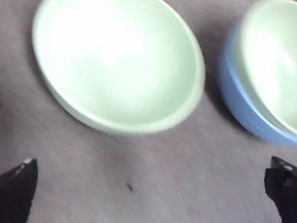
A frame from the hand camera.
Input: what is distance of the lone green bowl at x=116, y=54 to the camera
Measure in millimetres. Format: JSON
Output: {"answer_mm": 329}
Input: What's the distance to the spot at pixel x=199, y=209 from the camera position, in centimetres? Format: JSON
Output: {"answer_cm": 30.4}
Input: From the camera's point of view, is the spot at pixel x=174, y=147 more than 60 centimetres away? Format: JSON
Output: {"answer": false}
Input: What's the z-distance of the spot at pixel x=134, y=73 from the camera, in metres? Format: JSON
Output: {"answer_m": 0.328}
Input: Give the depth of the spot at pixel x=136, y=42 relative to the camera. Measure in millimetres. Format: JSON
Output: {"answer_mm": 332}
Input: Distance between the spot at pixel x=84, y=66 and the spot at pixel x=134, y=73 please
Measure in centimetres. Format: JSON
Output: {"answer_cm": 4.8}
